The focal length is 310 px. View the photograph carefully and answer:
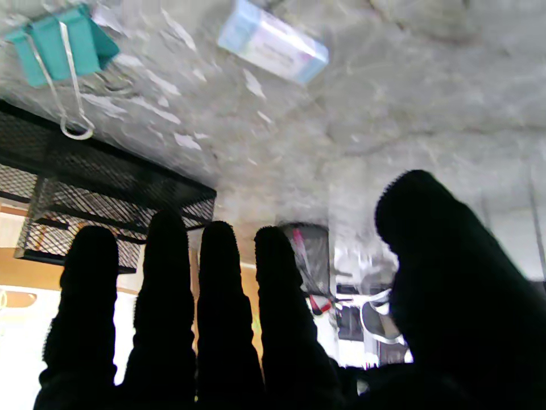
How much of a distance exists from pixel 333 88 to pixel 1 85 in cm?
21.1

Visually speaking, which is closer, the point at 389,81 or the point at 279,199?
the point at 389,81

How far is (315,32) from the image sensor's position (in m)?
0.150

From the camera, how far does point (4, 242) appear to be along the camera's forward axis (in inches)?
15.65

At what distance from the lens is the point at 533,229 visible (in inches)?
16.74

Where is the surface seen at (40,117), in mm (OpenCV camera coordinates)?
(-175, -66, 213)

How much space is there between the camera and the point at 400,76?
17.7cm

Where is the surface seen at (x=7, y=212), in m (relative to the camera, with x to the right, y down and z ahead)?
(-0.396, 0.011, 0.415)

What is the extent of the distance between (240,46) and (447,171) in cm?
21.2

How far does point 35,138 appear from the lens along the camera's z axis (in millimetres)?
216

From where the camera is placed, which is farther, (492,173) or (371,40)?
(492,173)

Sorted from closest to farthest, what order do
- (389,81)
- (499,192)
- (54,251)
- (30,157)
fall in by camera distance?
(389,81) < (30,157) < (54,251) < (499,192)

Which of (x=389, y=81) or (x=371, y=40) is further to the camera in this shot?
(x=389, y=81)

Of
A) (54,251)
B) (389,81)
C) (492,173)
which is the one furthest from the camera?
(492,173)

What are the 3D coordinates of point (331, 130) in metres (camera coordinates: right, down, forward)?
(0.040, -0.053, 0.226)

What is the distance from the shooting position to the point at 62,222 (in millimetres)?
257

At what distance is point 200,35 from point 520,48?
15.2cm

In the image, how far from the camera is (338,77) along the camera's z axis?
0.583 ft

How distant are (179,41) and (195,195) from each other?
0.187 metres

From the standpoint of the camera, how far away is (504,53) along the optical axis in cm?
16.2

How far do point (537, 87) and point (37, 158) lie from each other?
335mm

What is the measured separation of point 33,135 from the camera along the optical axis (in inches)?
8.41

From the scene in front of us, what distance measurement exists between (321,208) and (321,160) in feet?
0.398
